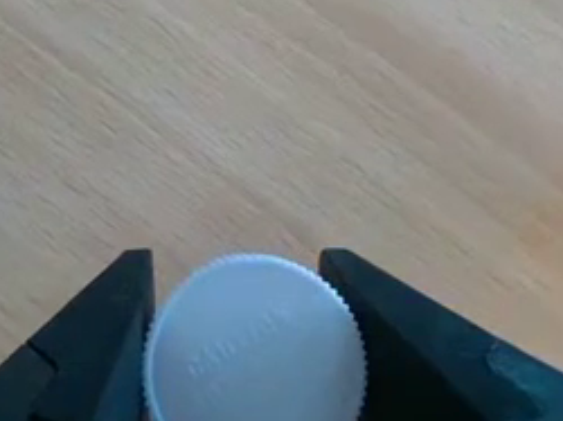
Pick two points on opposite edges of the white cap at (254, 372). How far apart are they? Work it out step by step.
True size ≈ 2.5 cm
Edges: (145, 372), (363, 372)
Apparent size = 363 − 145 = 218 px
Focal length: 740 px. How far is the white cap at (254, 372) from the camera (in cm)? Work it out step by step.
Depth = focal length × true size / apparent size = 740 × 2.5 / 218 = 8.5 cm
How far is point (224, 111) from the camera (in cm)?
16.1
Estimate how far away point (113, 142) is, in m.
0.16
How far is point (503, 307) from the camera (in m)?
0.16
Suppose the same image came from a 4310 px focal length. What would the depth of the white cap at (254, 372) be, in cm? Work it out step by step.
Depth = focal length × true size / apparent size = 4310 × 2.5 / 218 = 49.4 cm
